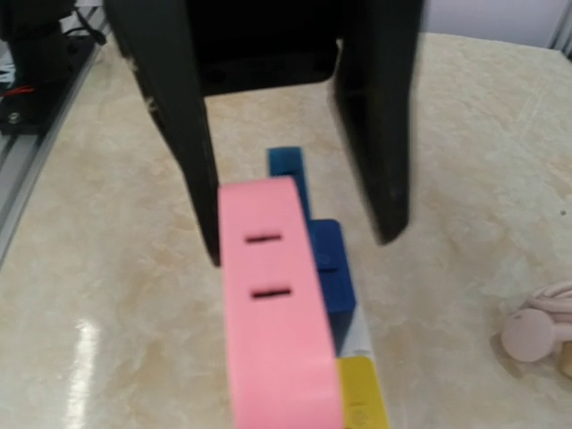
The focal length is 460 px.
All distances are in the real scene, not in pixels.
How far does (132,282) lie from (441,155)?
31.6 cm

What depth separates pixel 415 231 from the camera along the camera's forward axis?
1.213ft

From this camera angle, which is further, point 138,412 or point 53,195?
point 53,195

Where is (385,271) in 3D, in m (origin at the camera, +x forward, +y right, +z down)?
(0.341, 0.079, 0.043)

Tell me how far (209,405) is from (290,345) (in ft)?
0.719

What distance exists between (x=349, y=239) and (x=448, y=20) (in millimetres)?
510

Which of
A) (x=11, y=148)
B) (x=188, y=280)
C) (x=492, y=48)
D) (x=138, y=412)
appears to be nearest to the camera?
(x=138, y=412)

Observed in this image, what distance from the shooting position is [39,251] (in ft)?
1.074

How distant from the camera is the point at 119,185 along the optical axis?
15.02 inches

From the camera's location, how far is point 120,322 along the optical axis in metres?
0.295

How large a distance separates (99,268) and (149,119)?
185 millimetres

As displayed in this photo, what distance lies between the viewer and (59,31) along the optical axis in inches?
17.26

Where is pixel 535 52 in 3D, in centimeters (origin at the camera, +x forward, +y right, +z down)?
(64.9, 40.6, -25.9)

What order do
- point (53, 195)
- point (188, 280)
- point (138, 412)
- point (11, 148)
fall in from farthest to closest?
point (11, 148)
point (53, 195)
point (188, 280)
point (138, 412)

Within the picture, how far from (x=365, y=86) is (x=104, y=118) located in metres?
0.387

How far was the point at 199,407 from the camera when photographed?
0.856ft

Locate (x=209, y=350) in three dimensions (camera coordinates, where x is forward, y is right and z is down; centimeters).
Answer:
(28.7, -4.7, 8.8)

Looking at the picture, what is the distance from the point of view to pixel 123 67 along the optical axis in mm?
513

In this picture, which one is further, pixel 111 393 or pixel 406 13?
pixel 111 393

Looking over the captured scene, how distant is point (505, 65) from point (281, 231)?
2.106 ft

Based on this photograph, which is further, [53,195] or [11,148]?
[11,148]

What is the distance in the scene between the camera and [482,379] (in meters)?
0.284

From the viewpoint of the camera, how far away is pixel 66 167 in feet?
1.285
